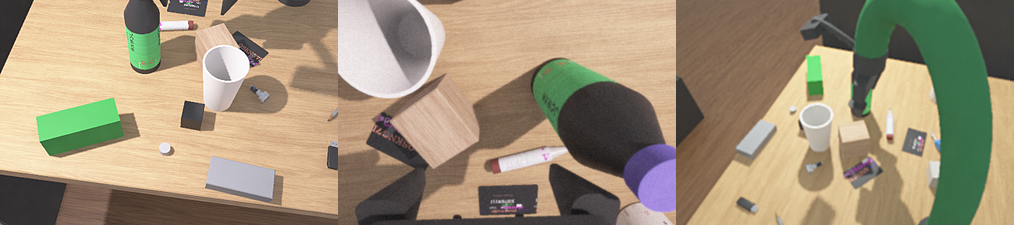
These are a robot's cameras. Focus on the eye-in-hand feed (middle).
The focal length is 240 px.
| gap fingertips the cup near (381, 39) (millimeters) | 162 |
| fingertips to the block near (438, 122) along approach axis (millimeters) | 58 |
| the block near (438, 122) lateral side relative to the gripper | left |
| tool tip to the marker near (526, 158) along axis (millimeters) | 109 |
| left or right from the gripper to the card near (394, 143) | left |
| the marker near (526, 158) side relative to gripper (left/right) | right |
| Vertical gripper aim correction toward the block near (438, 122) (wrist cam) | up |
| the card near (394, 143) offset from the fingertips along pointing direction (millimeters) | 127 |
